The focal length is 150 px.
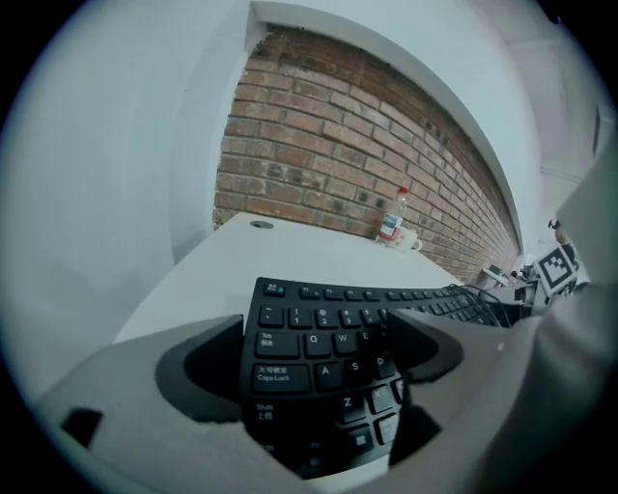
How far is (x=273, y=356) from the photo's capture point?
0.08 meters

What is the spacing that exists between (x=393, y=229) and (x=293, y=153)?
41.6 centimetres

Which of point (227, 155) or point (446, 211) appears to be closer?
point (227, 155)

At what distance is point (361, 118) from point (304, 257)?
496 mm

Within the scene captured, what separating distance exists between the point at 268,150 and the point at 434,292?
0.51 m

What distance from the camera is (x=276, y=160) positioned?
404mm

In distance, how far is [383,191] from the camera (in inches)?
19.80

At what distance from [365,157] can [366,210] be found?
0.628 ft

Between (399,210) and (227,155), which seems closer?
(227,155)

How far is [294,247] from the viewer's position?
1.046 feet

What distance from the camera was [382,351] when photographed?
0.09 metres

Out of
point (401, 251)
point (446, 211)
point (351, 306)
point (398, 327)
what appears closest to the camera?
point (398, 327)

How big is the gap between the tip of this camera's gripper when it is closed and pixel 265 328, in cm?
4.5

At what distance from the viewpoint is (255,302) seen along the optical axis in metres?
0.10

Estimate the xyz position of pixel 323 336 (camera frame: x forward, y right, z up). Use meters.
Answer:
(0.093, 0.009, -0.064)

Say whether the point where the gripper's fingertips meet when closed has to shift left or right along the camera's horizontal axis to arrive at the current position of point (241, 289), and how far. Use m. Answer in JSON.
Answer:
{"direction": "left", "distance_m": 0.095}

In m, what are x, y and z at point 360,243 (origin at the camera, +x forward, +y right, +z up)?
(0.475, 0.163, 0.009)

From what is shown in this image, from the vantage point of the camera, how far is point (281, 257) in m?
0.27

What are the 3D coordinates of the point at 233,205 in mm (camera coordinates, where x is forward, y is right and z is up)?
(434, -256, 135)

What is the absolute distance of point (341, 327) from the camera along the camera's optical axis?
0.10 m

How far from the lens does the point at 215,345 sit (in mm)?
58

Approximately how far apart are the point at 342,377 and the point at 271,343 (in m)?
0.05

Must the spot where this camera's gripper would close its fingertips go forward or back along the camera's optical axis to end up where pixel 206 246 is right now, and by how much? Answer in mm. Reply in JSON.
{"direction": "forward", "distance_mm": 115}

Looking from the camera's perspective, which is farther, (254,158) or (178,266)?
(254,158)

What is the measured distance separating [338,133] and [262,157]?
10.00 inches

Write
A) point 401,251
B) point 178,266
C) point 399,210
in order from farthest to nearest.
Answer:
1. point 401,251
2. point 399,210
3. point 178,266

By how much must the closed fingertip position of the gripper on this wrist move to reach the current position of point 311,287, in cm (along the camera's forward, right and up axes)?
(0.6, -0.8, 2.0)
